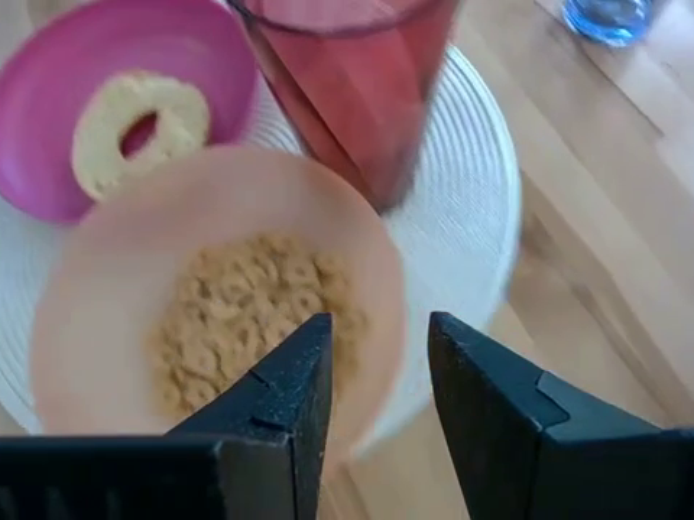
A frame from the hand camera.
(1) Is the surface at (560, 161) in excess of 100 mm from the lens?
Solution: Yep
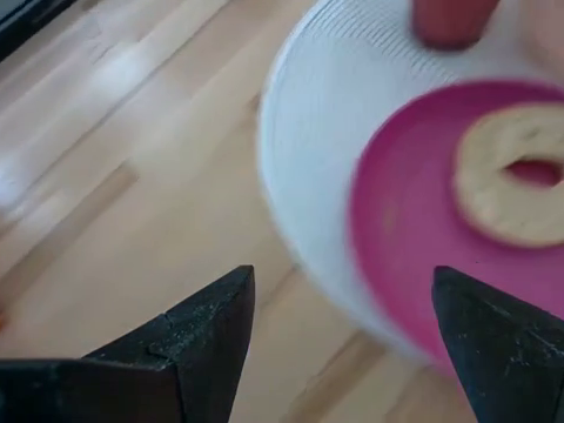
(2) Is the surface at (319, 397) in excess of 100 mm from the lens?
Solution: Yep
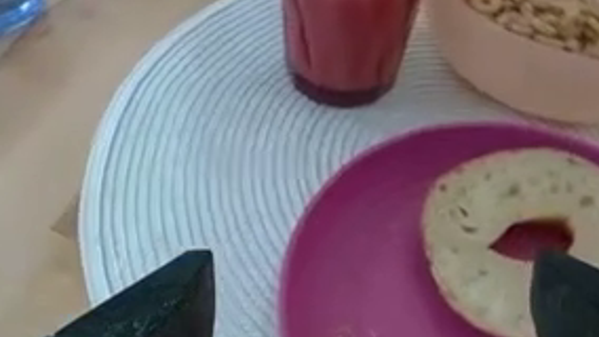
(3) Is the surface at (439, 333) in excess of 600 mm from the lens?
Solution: Nope
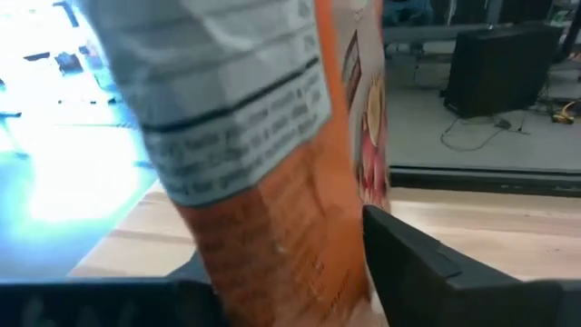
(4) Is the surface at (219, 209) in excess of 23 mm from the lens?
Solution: Yep
